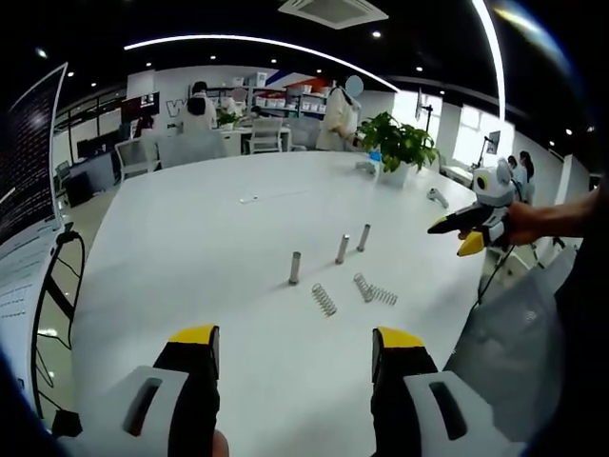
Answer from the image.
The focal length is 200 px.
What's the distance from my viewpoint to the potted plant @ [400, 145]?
about 0.725 m
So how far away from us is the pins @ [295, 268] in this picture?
about 0.293 m
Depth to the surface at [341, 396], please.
about 0.171 m
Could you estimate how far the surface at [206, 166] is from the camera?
about 0.860 m
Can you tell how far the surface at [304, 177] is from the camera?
about 0.782 m
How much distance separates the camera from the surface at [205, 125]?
about 2.000 m
